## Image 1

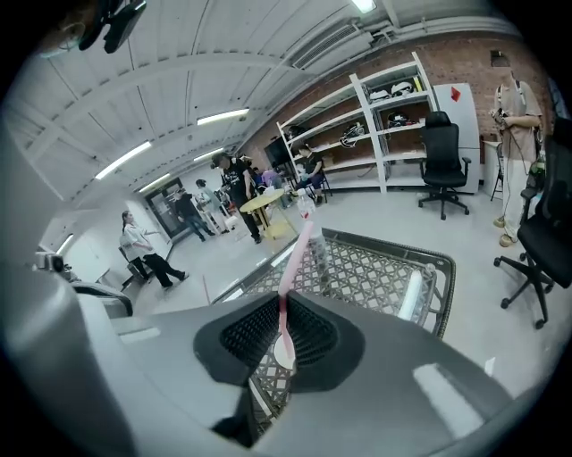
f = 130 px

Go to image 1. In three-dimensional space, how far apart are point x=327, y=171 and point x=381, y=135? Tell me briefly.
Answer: Roughly 166 centimeters in a straight line.
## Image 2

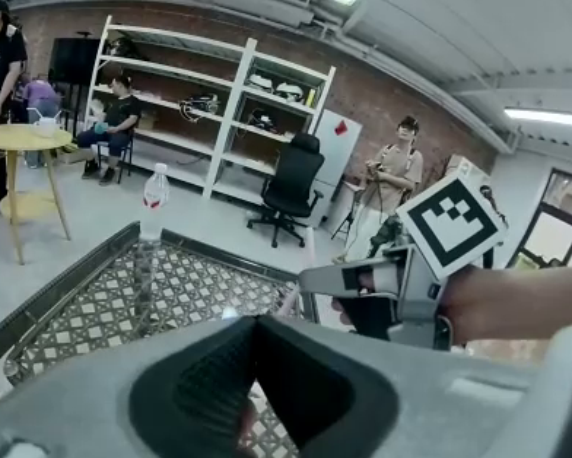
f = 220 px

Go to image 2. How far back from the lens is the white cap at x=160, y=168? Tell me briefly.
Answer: Somewhere near 53 centimeters.
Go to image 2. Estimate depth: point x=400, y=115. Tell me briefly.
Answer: Close to 311 centimeters.
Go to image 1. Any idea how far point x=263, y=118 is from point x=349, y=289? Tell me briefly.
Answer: Somewhere around 495 centimeters.
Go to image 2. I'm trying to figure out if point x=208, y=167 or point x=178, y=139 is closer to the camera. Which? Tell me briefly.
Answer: Point x=178, y=139 is in front.
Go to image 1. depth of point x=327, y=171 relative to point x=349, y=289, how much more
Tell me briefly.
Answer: Something like 296 centimeters.
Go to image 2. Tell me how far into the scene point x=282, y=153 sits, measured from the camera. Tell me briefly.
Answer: Around 232 centimeters.
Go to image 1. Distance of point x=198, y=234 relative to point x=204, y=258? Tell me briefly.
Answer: The distance is about 158 centimeters.
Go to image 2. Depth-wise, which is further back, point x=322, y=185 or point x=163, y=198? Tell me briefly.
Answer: Looks like point x=322, y=185.
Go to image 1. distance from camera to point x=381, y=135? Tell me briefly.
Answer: About 174 centimeters.
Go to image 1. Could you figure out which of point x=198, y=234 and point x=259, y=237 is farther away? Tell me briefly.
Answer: Probably point x=198, y=234.
